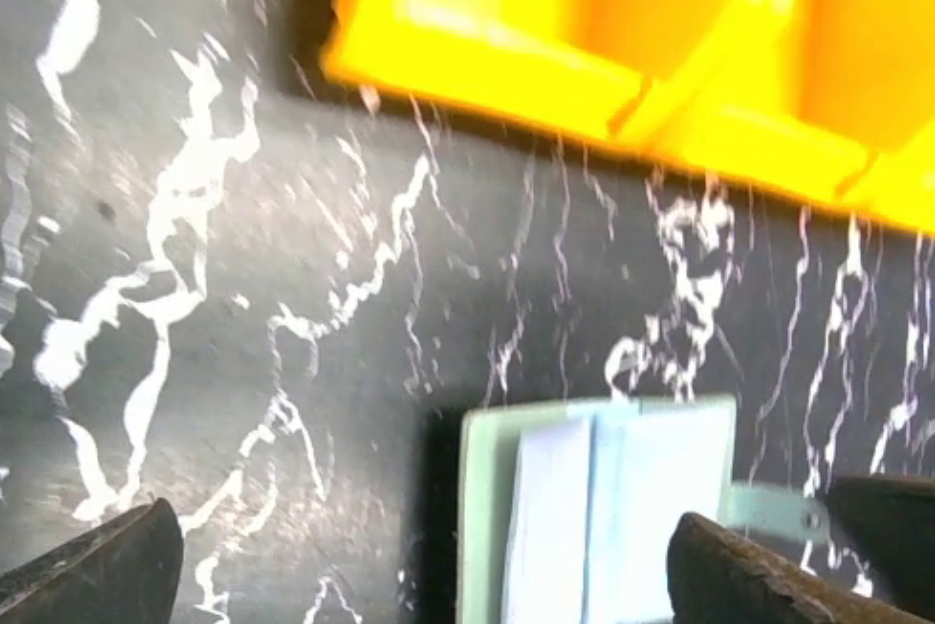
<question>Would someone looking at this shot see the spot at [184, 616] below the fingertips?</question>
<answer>Yes</answer>
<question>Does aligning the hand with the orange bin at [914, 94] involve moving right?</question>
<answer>Yes</answer>
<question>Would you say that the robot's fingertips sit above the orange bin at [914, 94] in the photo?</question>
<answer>No</answer>
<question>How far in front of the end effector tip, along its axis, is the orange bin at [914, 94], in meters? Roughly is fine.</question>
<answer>About 0.22 m</answer>
